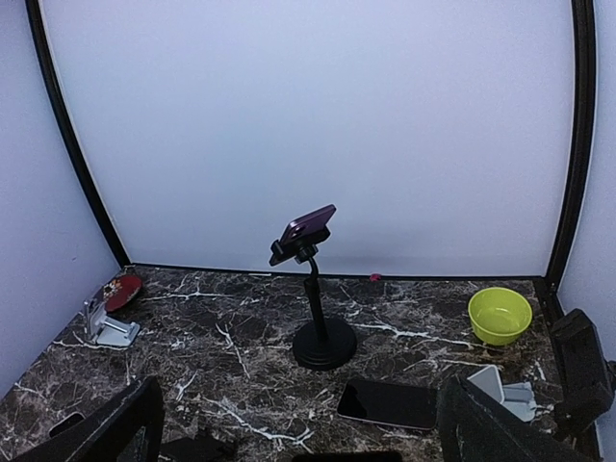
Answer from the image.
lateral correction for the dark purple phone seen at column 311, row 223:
right
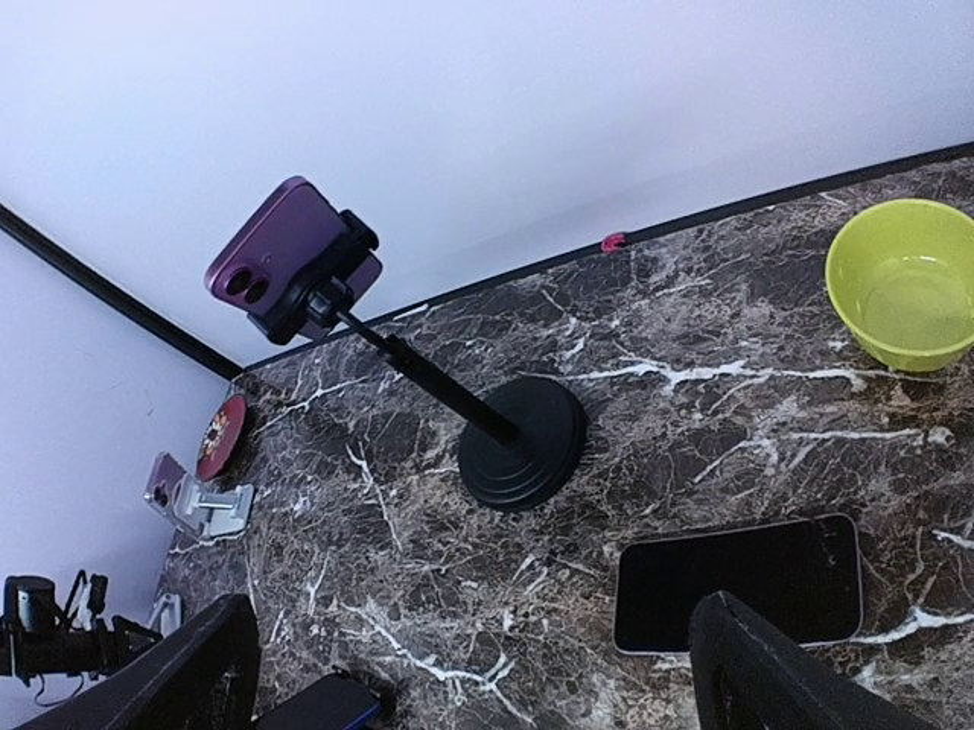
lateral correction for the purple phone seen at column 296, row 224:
left
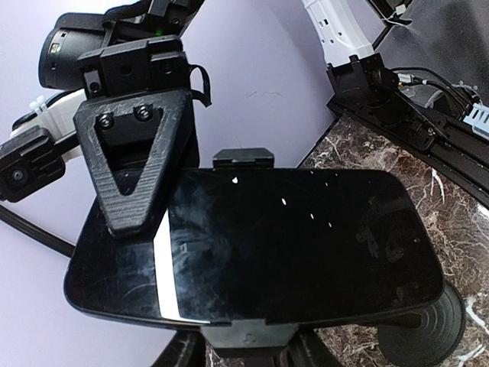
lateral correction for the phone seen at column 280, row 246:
right
